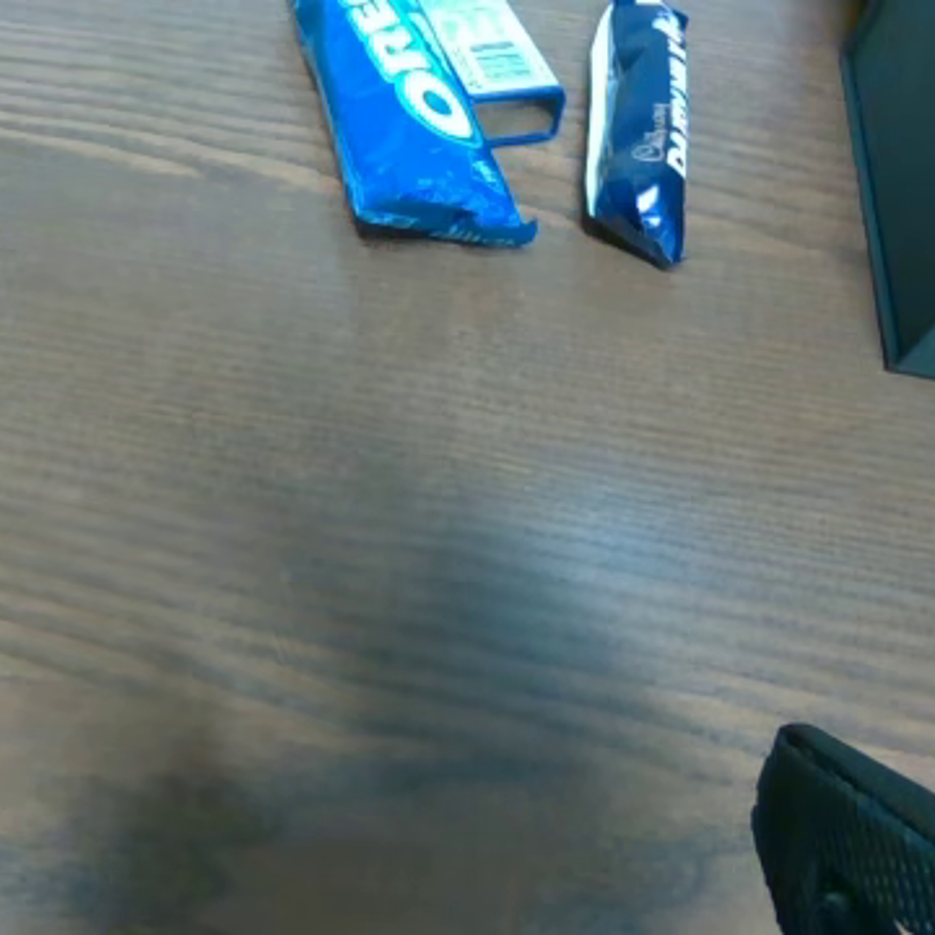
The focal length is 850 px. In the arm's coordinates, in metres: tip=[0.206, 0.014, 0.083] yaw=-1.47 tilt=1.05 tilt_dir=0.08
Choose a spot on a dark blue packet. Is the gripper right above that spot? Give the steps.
Dark blue packet: pixel (419, 167)
Going straight down, the gripper lands at: (335, 888)
Error right in the picture ≈ 0.019 m
Error up in the picture ≈ 0.191 m
Picture right, in the arm's axes = (cos(yaw), sin(yaw)) = (cos(-1.47), sin(-1.47)) = (0.101, -0.995)
Picture up, in the arm's axes = (-sin(yaw), cos(yaw)) = (0.995, 0.101)
Move = error right * picture right + error up * picture up = 0.019 * (0.101, -0.995) + 0.191 * (0.995, 0.101) = (0.192, 0.000) m
Goal = tip + move = (0.206, 0.014) + (0.192, 0.000) = (0.398, 0.014) m
Length of the move = sqrt(0.192^2 + 0.000^2) = 0.192 m
Lined up (within 0.02 m)? 0.192 >= 0.02, so no
